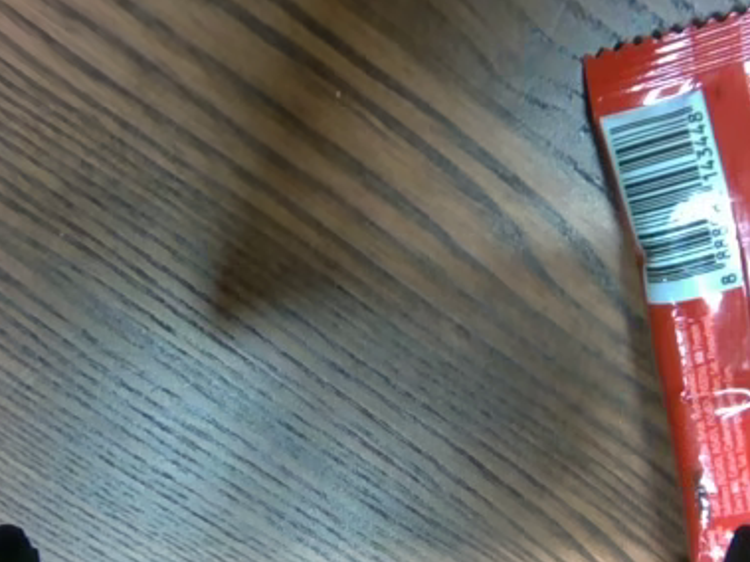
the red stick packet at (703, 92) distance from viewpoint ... 10.1 centimetres
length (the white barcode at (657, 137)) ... 3.3 centimetres
